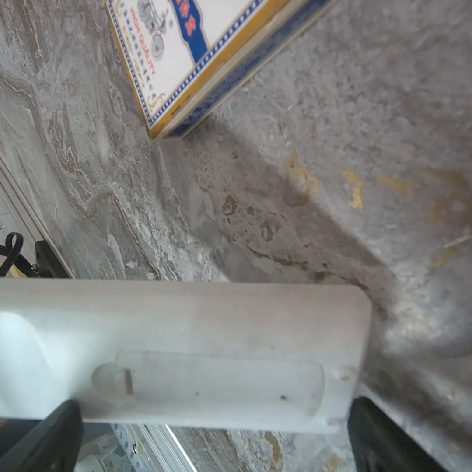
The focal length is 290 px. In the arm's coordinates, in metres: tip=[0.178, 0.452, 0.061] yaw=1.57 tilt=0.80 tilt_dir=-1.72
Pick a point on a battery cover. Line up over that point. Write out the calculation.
Battery cover: pixel (222, 381)
Where the gripper would land: (210, 415)
Gap right in the picture ≈ 0.005 m
Gap up in the picture ≈ 0.017 m
Picture right, in the arm's axes = (cos(yaw), sin(yaw)) = (cos(1.57), sin(1.57)) = (0.001, 1.000)
Picture up, in the arm's axes = (-sin(yaw), cos(yaw)) = (-1.000, 0.001)
Move = gap right * picture right + gap up * picture up = 0.005 * (0.001, 1.000) + 0.017 * (-1.000, 0.001) = (-0.017, 0.005) m
New position = tip + move = (0.178, 0.452) + (-0.017, 0.005) = (0.161, 0.457) m
Distance to move = sqrt((-0.017)^2 + 0.005^2) = 0.018 m
Lined up already (within 0.02 m)? 0.018 < 0.02, so yes
